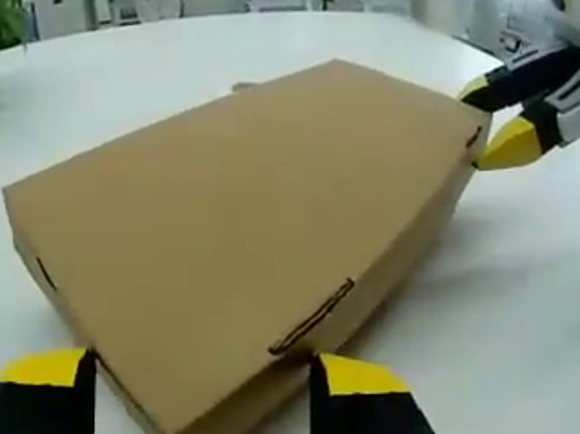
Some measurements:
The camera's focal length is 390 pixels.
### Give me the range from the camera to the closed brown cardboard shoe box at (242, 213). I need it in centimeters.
~14.7 centimeters

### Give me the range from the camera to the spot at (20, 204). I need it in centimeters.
~13.8 centimeters

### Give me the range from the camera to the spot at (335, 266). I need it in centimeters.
~13.1 centimeters

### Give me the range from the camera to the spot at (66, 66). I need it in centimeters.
~59.1 centimeters

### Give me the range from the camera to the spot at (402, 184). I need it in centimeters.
~17.3 centimeters

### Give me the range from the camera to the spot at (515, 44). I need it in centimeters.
~347.3 centimeters

